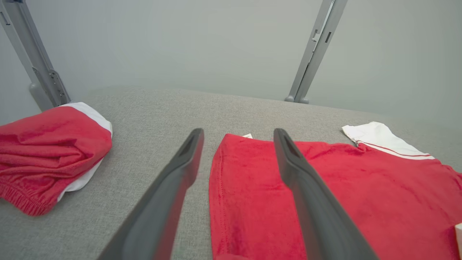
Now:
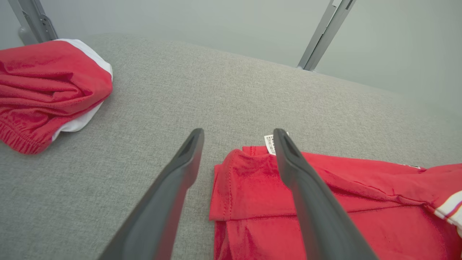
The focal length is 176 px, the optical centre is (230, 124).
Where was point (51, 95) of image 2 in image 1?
[57, 160]
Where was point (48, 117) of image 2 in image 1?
[54, 180]
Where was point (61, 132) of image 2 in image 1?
[65, 192]
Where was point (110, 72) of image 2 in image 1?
[110, 129]
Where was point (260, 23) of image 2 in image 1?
[249, 61]
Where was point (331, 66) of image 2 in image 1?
[321, 93]
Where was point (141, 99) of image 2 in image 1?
[138, 151]
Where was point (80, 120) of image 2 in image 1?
[82, 178]
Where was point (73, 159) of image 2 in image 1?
[76, 217]
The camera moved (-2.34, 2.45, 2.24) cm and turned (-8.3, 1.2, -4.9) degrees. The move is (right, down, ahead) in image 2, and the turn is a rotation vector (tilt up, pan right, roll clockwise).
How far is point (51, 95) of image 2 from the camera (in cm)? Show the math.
Same point in image 1: (57, 160)
Lens distortion: too large to triangulate
Depth by eye ≈ 16.4 cm
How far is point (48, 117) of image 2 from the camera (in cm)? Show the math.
Same point in image 1: (54, 180)
Lens distortion: too large to triangulate
Depth by eye ≈ 16.1 cm
